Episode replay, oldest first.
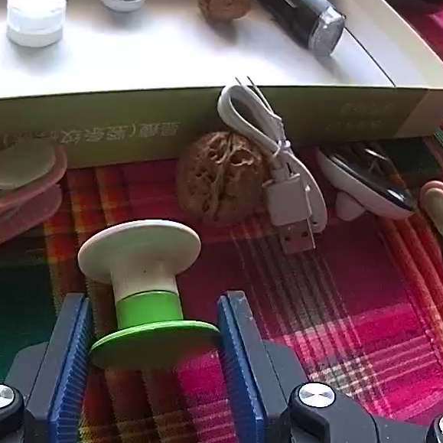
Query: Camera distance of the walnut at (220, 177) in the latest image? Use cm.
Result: 14.0
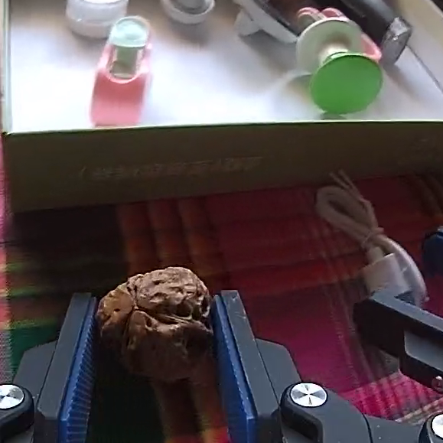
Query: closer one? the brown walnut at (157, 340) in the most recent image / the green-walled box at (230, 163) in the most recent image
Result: brown walnut
